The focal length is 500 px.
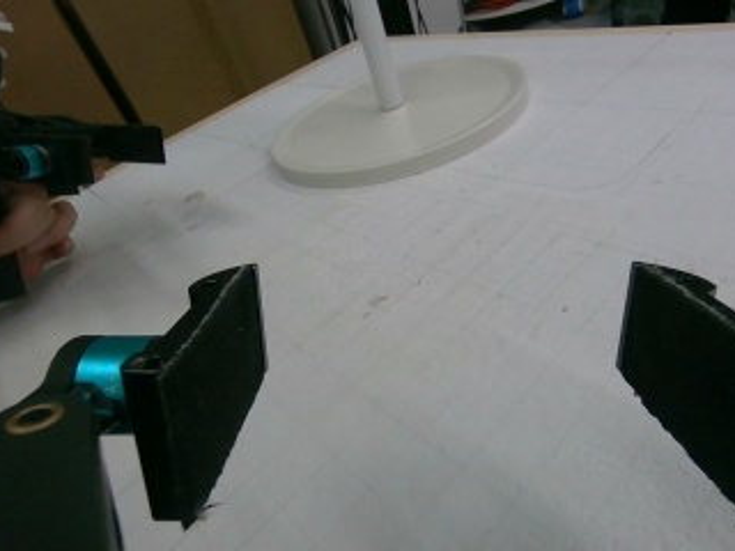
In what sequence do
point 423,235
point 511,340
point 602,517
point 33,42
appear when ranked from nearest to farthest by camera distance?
point 602,517 < point 511,340 < point 423,235 < point 33,42

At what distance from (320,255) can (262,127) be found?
0.27 meters

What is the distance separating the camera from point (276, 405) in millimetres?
203

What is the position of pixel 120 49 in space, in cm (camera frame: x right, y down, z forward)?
(-81.3, -74.8, 167.4)

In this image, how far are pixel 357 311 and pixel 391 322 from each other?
2.1 centimetres

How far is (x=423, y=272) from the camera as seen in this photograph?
241 millimetres

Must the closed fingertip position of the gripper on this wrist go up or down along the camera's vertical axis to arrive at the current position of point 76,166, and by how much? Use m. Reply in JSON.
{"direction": "up", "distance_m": 0.059}

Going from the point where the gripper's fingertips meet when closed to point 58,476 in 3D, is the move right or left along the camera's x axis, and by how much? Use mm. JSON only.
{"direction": "left", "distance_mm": 46}

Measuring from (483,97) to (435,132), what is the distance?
0.179ft

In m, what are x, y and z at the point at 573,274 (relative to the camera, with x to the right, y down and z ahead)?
(0.087, -0.001, 0.207)

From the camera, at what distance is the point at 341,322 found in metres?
0.23

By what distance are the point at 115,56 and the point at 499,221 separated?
1818 mm

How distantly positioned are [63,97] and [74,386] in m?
1.92

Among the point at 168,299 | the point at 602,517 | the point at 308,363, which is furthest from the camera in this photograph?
the point at 168,299

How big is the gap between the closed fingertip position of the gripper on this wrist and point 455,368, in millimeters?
85

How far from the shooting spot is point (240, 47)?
1908mm

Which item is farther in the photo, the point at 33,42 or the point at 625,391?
the point at 33,42

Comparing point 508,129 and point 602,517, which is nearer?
point 602,517

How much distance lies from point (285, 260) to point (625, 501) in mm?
206

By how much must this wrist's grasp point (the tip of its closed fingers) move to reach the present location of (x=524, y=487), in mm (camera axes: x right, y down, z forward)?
(33, 57, 34)

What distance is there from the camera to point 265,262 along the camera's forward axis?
0.29m

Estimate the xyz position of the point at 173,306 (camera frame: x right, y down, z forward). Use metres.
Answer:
(-0.109, 0.017, 0.287)

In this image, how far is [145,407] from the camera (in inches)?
2.65

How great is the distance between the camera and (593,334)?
180 millimetres

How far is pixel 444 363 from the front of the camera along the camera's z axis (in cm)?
19.2

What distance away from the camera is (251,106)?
0.57 metres

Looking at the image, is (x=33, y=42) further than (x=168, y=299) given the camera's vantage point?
Yes
